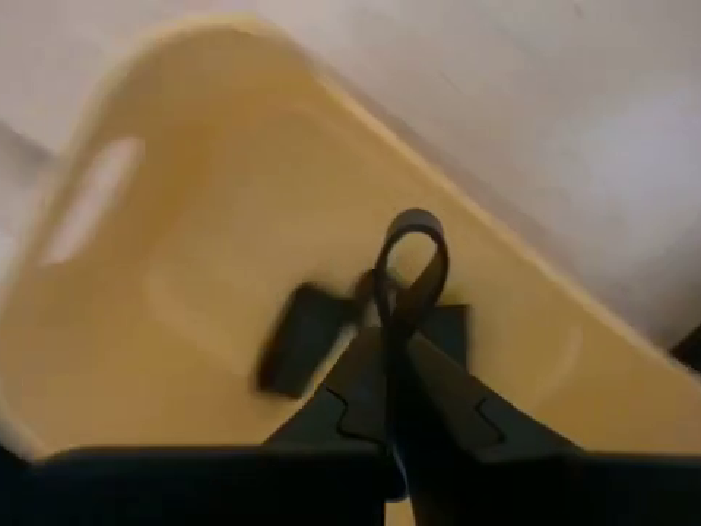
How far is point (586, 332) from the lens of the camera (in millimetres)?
196

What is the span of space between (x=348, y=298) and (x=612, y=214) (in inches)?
4.43

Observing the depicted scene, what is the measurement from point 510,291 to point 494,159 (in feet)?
0.181

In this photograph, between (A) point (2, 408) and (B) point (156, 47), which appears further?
(A) point (2, 408)

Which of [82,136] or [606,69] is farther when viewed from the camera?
[606,69]

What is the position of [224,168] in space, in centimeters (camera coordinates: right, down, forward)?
(-5.1, -3.8, 19.3)

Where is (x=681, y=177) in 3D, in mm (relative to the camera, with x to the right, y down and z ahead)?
(128, -33, 181)

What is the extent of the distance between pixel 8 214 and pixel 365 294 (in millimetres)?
163

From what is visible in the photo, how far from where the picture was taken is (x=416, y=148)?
18.6cm

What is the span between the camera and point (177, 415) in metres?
0.186

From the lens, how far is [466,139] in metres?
0.184

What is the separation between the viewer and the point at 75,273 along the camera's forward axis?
6.28 inches

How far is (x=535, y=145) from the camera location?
0.182 metres

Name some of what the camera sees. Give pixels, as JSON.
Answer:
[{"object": "black rubber band", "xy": [409, 275]}]

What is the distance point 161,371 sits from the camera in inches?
7.70

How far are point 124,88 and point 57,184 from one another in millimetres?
30

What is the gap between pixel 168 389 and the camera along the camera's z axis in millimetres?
193

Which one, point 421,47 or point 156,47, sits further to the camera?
point 421,47
